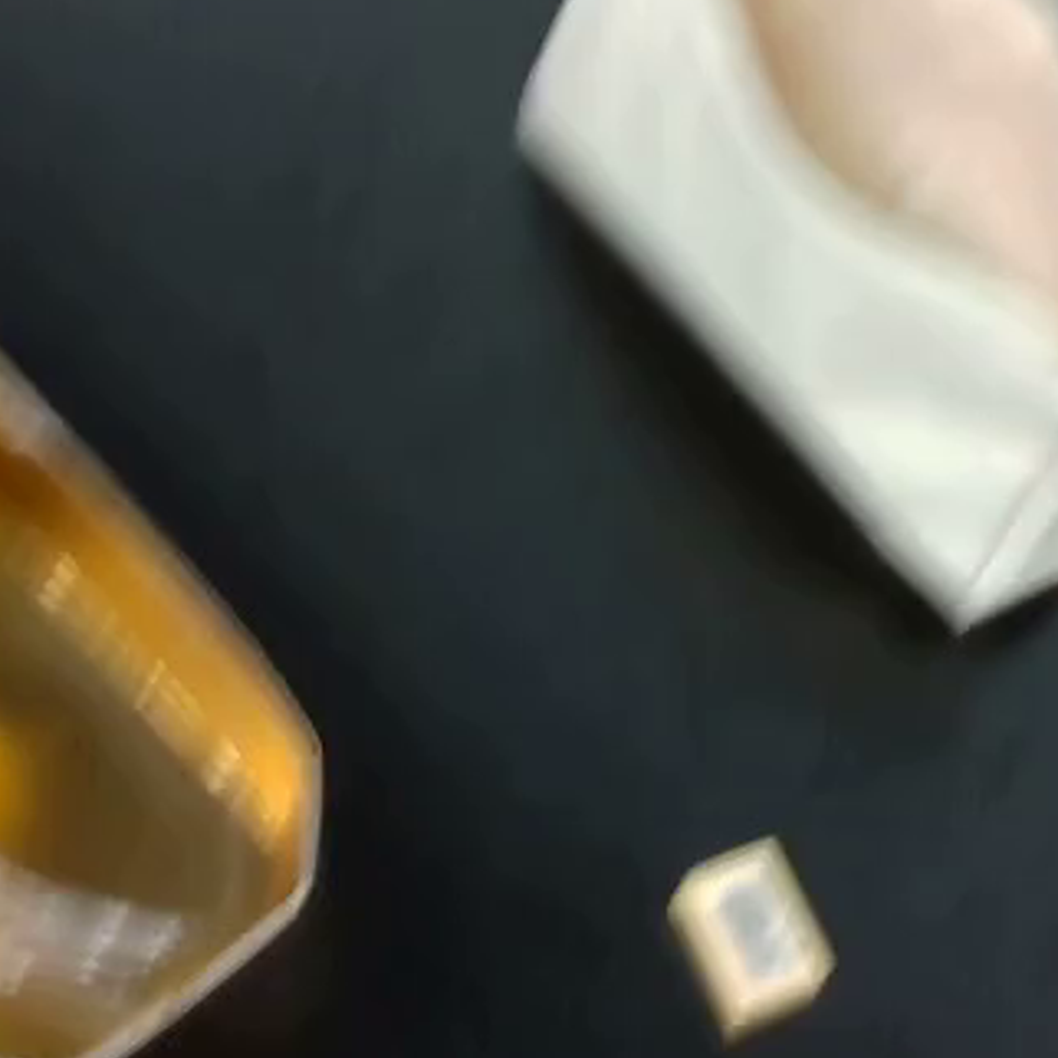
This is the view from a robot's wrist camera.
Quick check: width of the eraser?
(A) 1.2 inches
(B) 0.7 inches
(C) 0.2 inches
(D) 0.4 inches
(A)
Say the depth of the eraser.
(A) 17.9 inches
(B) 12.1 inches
(A)
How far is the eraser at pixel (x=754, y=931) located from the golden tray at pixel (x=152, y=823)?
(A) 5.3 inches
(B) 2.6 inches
(A)
